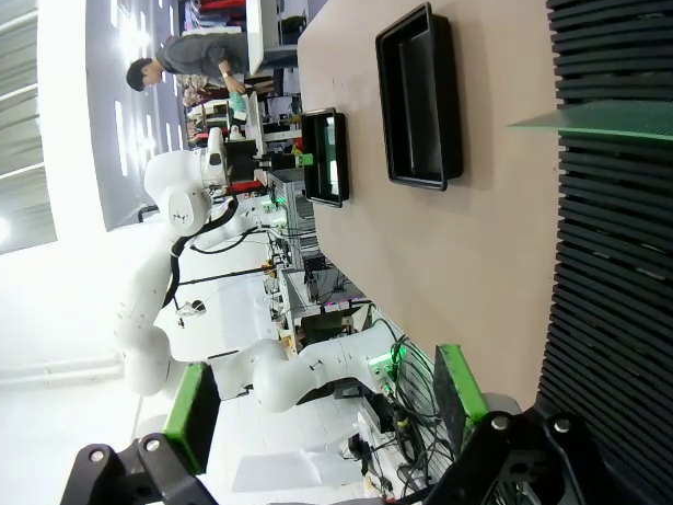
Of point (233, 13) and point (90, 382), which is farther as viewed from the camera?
point (233, 13)

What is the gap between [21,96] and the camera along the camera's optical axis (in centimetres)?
304.1

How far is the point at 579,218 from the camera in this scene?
224 mm

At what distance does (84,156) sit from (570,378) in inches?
174.87

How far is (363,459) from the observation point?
1247 millimetres

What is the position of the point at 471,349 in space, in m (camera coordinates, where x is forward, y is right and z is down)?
(0.426, 0.153, 0.111)

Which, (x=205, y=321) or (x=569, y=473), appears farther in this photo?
(x=205, y=321)

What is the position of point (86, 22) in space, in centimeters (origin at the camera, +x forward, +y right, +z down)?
(312.8, -267.3, -245.8)

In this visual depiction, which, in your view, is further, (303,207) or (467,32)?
(303,207)

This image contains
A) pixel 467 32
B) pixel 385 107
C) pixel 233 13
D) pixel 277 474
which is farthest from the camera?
pixel 233 13

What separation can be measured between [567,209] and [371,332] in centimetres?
88.3

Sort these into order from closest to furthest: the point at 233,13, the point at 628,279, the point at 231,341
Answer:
the point at 628,279
the point at 231,341
the point at 233,13

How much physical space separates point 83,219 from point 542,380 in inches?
176.57

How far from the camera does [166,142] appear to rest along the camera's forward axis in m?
7.562

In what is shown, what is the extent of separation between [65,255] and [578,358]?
4.691m

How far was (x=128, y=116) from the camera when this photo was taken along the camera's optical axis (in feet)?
16.290

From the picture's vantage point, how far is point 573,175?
0.225m

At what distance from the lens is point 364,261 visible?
2.459ft

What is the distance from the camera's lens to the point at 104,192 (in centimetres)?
387.9

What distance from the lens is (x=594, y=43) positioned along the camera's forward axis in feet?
0.576

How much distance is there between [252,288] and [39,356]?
3407 millimetres

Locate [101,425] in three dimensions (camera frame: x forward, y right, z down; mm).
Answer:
(3383, -2484, 1804)

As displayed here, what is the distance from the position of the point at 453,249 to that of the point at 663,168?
0.283m
